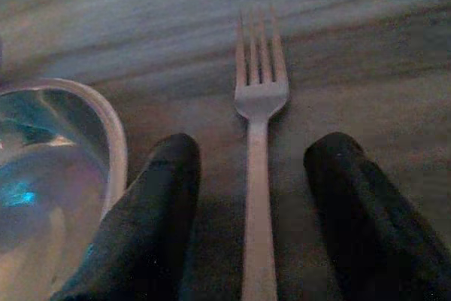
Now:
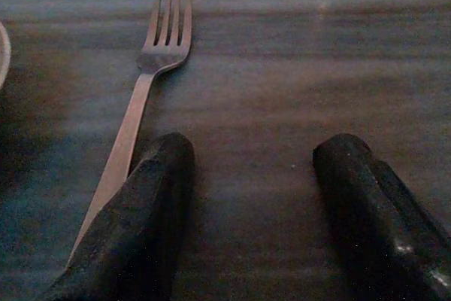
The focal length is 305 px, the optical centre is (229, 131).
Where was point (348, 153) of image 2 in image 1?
on the gripper
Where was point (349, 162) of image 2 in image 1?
on the gripper
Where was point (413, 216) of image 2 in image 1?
on the gripper
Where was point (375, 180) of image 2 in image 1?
on the gripper
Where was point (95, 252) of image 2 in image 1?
on the gripper
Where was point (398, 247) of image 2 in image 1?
on the gripper
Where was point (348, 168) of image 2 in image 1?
on the gripper
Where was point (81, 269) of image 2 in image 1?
on the gripper
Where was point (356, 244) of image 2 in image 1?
on the gripper
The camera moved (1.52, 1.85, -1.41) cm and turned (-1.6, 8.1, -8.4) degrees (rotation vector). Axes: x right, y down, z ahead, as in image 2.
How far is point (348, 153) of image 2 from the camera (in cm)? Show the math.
In image 1: it moves with the camera, so can't triangulate
Depth by eye: about 8.5 cm
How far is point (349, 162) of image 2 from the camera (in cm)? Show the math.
In image 1: it moves with the camera, so can't triangulate
Depth by eye: about 8.0 cm
